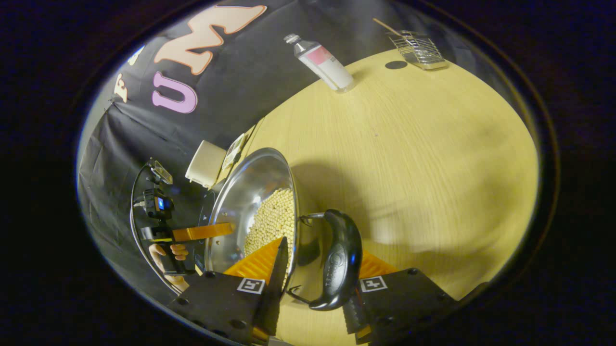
Q1. the surface at [226, 263] further from lens than the surface at [200, 115]
Options: No | Yes
A1. No

Q2. What's the depth to the pot @ [250, 182]?
Options: 167 mm | 276 mm
A2. 276 mm

Q3. As seen in the photo, which lies farther from the camera: the surface at [248, 276] or the surface at [201, 165]?
Options: the surface at [201, 165] | the surface at [248, 276]
A3. the surface at [201, 165]

Q4. quick check: the surface at [213, 202] or the surface at [317, 119] closer to cam?
Options: the surface at [213, 202] | the surface at [317, 119]
A4. the surface at [317, 119]

